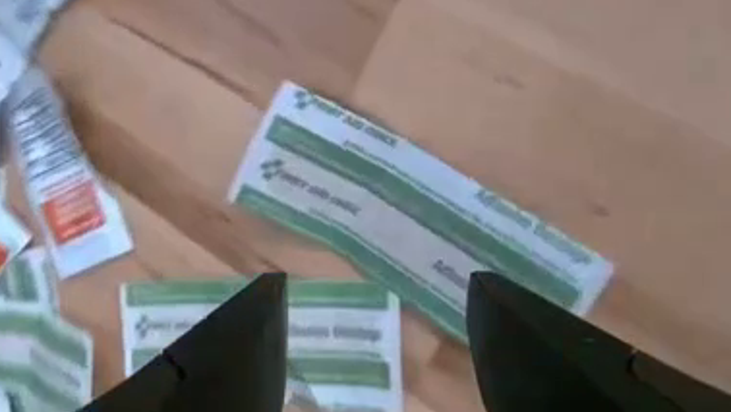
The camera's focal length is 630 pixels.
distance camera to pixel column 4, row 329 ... 20.8 cm.
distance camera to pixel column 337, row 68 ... 15.7 cm.
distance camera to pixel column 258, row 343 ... 7.9 cm.
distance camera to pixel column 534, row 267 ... 14.6 cm.
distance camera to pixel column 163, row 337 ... 18.6 cm.
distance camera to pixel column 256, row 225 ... 17.1 cm.
